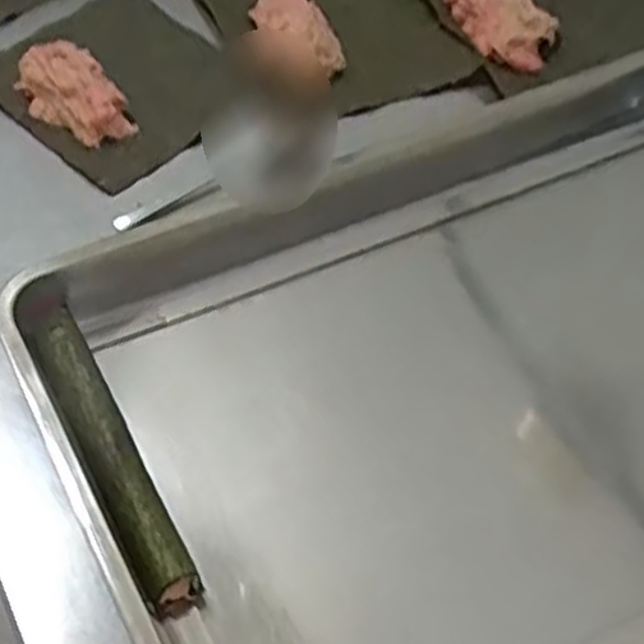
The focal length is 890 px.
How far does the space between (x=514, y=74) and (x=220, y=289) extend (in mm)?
344

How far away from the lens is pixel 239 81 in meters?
0.738

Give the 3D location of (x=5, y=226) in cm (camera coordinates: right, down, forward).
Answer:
(-23.0, -7.0, 63.4)

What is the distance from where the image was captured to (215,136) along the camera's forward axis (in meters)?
0.724

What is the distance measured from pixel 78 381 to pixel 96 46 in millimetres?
309

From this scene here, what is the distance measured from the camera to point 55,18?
0.774 metres

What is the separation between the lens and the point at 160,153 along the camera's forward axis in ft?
2.328

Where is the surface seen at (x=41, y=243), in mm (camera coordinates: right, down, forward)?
(-199, -56, 622)

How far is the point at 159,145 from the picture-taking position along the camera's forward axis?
71.2 cm

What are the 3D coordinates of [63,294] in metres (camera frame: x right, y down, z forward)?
(-0.171, -0.019, 0.575)

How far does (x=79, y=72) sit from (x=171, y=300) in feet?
0.690

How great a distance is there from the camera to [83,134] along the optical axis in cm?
69.9

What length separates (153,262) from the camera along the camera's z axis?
0.602 metres

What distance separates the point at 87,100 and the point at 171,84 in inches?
2.86

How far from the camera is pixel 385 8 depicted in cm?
82.5

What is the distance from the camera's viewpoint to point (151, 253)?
59.4cm
